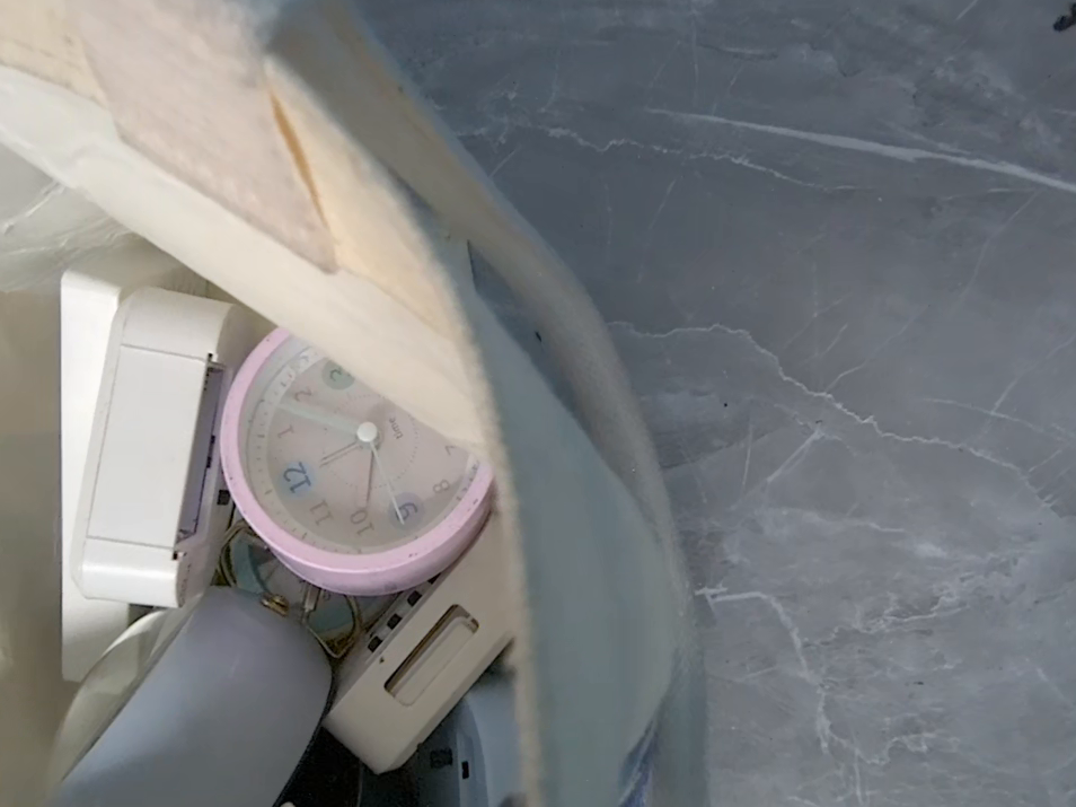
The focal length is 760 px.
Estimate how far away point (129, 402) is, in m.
0.224
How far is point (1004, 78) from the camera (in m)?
0.325
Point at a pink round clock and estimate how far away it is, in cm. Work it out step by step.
Position in the image: (363, 498)
Endpoints: (224, 405), (454, 562)
Size in the image = sqrt((454 - 224)^2 + (562 - 405)^2) = 278 px
True size ≈ 8.3 cm
Depth = focal length * true size / size in the image = 760 * 8.3 / 278 = 22.7 cm
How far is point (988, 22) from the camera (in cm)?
33.1
